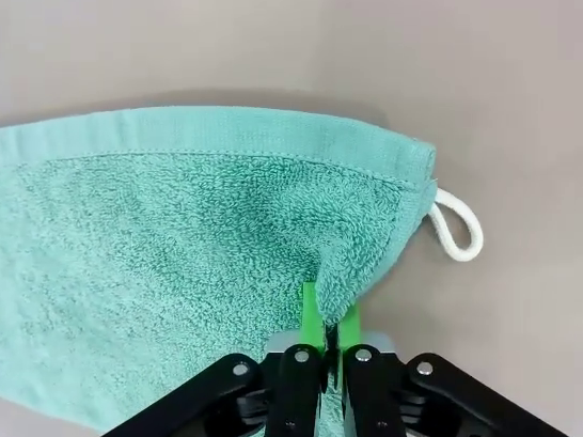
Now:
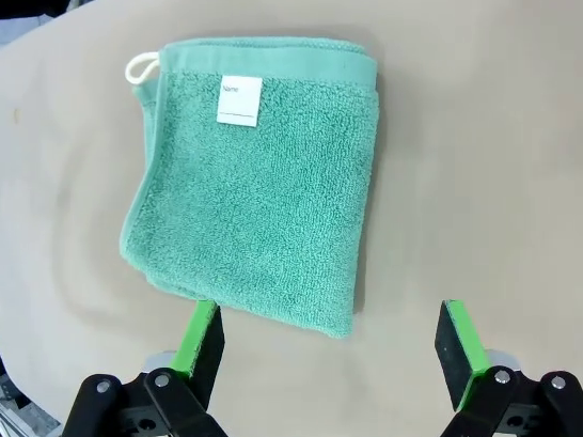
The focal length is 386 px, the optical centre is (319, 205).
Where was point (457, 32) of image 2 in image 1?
[292, 85]
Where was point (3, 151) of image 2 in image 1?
out of view
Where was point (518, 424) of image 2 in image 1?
on the gripper
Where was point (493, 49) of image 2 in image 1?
[352, 110]
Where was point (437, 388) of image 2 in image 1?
out of view
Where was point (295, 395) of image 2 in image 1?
out of view
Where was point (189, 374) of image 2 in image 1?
on the gripper
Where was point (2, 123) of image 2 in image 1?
out of view
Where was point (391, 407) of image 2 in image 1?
out of view
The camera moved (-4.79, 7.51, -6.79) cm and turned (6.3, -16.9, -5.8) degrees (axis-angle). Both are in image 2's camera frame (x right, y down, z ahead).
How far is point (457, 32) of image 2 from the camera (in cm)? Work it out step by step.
In image 1: (292, 85)
Lens distortion: too large to triangulate
Depth by eye ≈ 20.4 cm
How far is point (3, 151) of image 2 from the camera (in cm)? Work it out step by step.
In image 1: out of view, so can't triangulate
Depth by eye ≈ 39.1 cm
